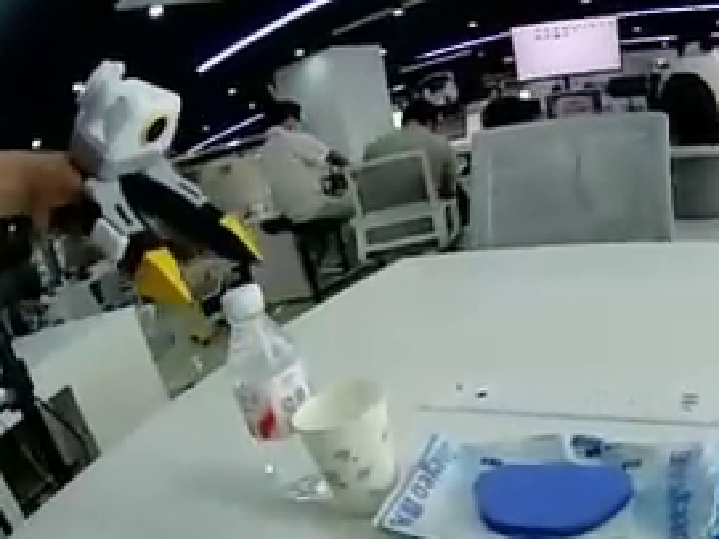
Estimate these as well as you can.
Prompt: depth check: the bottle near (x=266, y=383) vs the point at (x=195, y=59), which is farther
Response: The point at (x=195, y=59)

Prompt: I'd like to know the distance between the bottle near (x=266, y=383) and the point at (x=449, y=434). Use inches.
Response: 6.9 inches

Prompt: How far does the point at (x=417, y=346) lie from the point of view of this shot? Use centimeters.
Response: 72.9 centimeters

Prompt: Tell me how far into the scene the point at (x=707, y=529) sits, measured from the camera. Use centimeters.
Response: 24.1 centimeters

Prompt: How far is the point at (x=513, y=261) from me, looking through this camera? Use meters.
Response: 1.037 meters

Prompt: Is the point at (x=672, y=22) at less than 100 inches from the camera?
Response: No

